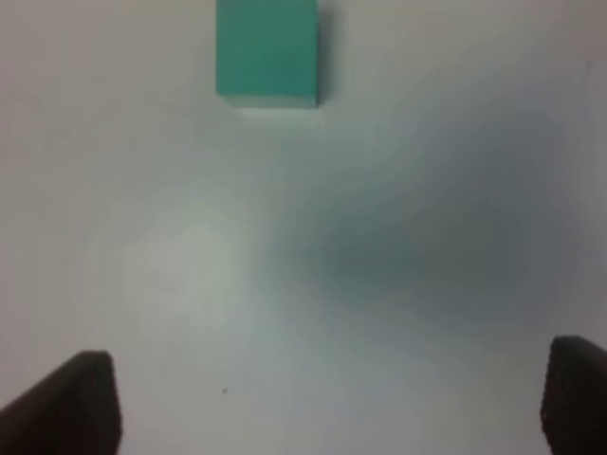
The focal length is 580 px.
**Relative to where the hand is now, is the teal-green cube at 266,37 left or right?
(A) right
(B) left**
B

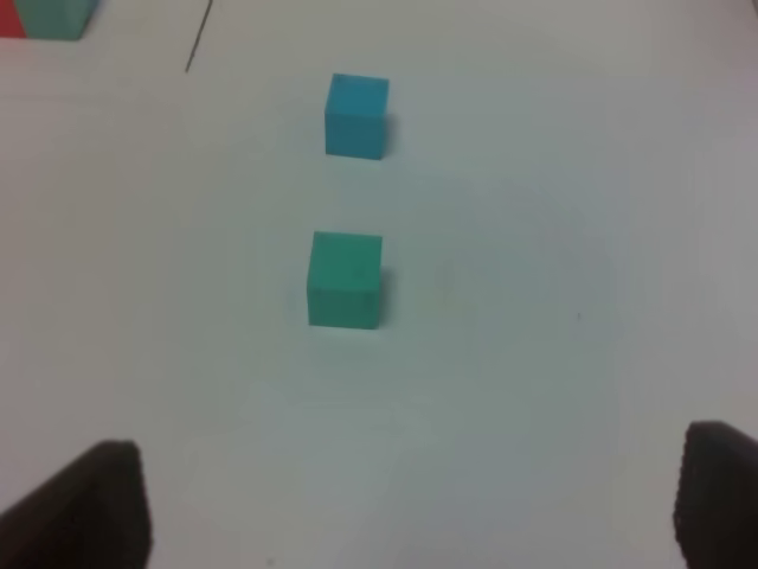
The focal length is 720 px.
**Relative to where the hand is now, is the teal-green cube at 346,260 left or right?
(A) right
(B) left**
B

